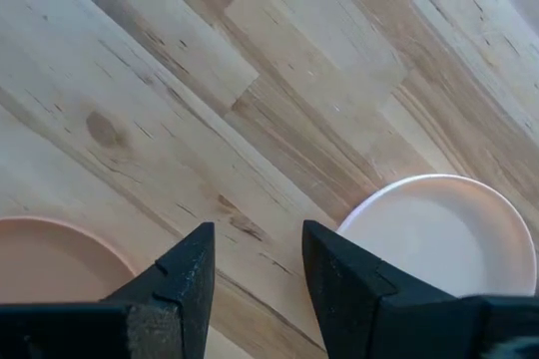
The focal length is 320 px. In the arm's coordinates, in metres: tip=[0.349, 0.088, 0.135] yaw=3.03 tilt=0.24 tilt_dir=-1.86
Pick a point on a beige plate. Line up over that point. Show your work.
Beige plate: at (437, 223)
Where the gripper would land: (235, 180)
Gap right in the image ≈ 0.173 m
Gap up in the image ≈ -0.039 m
Image right, in the arm's axes = (cos(yaw), sin(yaw)) = (cos(3.03), sin(3.03)) = (-0.994, 0.111)
Image up, in the arm's axes = (-sin(yaw), cos(yaw)) = (-0.111, -0.994)
Move = gap right × image right + gap up × image up = 0.173 × (-0.994, 0.111) + (-0.039) × (-0.111, -0.994) = (-0.168, 0.058) m
Goal = tip + move = (0.349, 0.088) + (-0.168, 0.058) = (0.181, 0.146) m
Length of the move = √((-0.168)² + 0.058²) = 0.178 m
Lined up before the move (within 0.02 m)? 0.178 ≥ 0.02, so no
